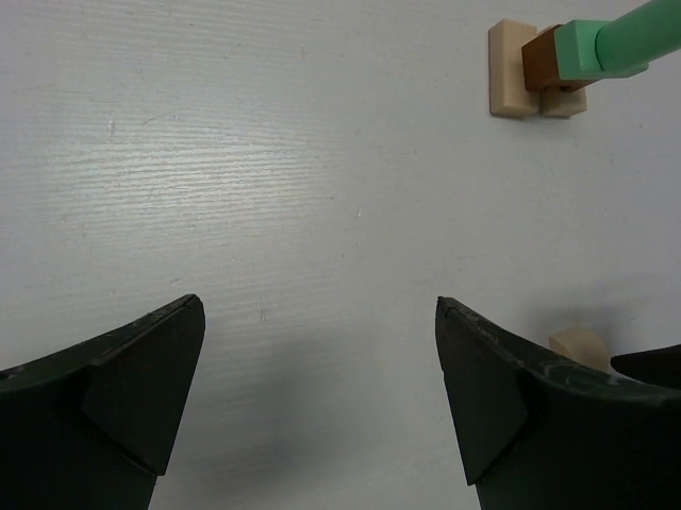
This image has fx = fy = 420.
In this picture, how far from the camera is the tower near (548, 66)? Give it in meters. 0.259 m
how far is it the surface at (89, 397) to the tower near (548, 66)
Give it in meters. 0.295 m
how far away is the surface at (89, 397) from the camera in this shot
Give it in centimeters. 8.1 cm
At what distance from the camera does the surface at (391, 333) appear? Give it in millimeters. 259 mm
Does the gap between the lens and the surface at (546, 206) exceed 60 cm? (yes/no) No
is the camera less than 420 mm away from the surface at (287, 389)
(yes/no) Yes
